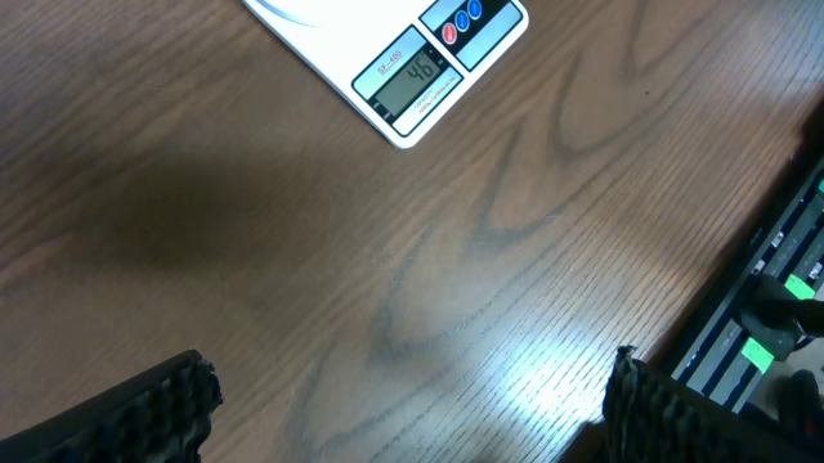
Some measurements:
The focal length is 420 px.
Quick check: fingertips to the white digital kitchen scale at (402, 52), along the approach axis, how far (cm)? 26.2
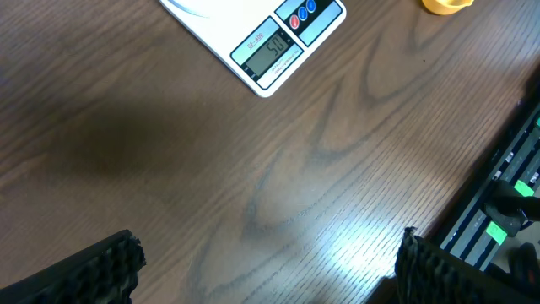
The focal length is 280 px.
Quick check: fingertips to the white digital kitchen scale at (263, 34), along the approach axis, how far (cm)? 26.2
